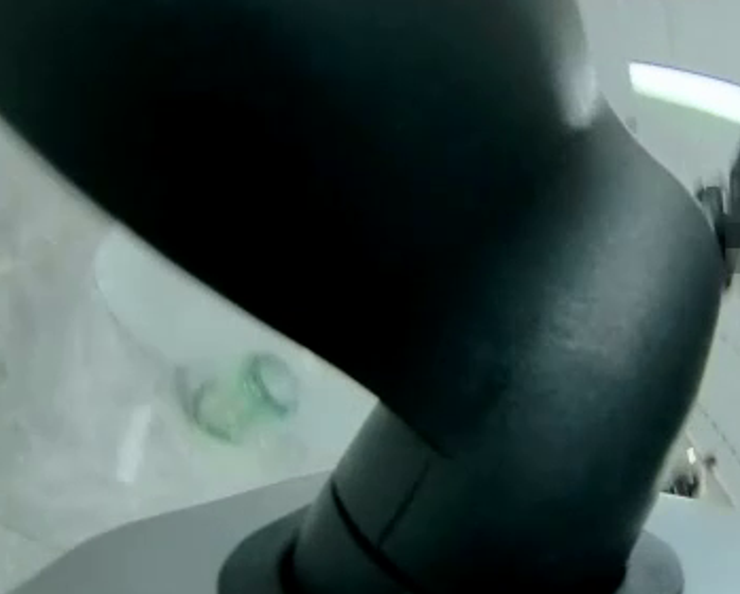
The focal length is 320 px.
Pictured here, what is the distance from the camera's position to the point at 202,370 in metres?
0.503

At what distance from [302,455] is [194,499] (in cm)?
25.0

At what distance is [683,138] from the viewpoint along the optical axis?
76.17 inches

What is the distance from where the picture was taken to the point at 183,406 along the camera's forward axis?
442 millimetres

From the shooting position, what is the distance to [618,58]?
2040 millimetres

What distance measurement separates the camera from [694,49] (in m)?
1.379

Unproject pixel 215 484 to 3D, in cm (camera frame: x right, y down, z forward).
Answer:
(-23.1, 26.0, 41.5)

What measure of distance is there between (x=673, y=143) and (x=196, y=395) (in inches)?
151.88

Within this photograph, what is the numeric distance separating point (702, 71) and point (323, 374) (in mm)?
3448

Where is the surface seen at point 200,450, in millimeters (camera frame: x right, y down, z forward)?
(-250, 213, 427)

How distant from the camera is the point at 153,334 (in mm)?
455

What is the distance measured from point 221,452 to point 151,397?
0.427 ft

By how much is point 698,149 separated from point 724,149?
262 mm

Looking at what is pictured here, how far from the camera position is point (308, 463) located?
0.600 m

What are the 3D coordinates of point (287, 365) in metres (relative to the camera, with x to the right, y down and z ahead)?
(-0.119, 0.096, 0.458)

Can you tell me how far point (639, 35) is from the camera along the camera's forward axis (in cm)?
175.0

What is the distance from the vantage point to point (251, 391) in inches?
17.51
